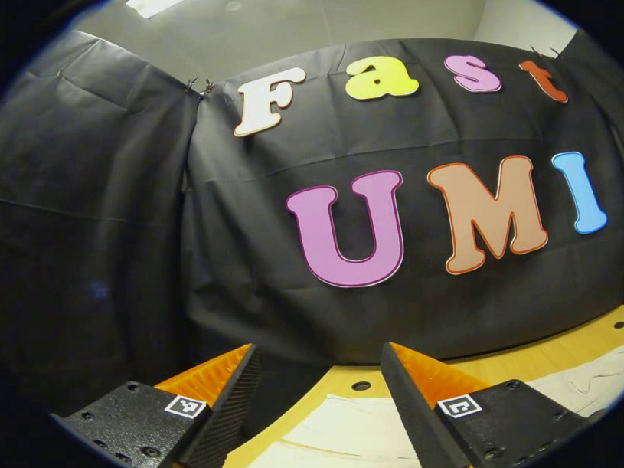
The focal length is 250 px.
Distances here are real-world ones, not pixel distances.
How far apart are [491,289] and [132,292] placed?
3.270 feet

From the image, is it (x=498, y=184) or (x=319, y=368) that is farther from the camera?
(x=319, y=368)

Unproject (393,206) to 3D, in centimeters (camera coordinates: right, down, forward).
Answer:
(20.0, -7.8, 57.9)

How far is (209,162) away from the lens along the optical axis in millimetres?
771

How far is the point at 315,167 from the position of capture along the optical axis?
2.147ft

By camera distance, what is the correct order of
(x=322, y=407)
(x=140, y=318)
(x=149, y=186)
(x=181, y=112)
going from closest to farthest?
(x=322, y=407), (x=140, y=318), (x=149, y=186), (x=181, y=112)

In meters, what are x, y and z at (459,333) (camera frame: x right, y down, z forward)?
(0.400, 0.309, 0.532)

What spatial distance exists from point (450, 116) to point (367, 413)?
0.892 metres

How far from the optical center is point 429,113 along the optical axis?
566 mm

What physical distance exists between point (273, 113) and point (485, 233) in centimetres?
76.9

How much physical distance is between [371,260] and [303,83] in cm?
71.7

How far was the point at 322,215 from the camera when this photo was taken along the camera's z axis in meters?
0.635

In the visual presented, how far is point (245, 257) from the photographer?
0.710 metres

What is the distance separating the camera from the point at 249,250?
700 millimetres

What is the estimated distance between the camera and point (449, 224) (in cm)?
53.7

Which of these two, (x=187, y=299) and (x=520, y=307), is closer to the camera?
(x=520, y=307)

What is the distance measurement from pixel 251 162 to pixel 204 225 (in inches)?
10.86

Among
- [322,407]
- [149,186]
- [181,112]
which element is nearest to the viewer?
[322,407]

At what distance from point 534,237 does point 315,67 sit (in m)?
0.958

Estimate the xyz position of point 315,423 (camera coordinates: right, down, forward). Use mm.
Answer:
(-1, 468, 380)

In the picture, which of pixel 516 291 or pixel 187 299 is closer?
pixel 516 291

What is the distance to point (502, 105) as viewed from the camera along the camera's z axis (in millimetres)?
479

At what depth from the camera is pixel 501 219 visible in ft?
1.620
